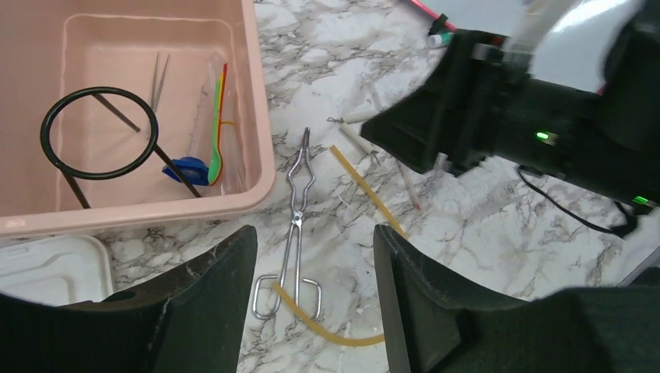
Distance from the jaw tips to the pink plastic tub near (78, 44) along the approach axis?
30.0 centimetres
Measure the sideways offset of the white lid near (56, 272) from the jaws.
left: 26.2 centimetres
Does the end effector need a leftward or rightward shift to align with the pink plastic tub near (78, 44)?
left
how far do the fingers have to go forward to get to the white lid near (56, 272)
6.9 centimetres
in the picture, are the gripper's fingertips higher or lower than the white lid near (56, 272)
higher
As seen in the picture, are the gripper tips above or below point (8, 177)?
below
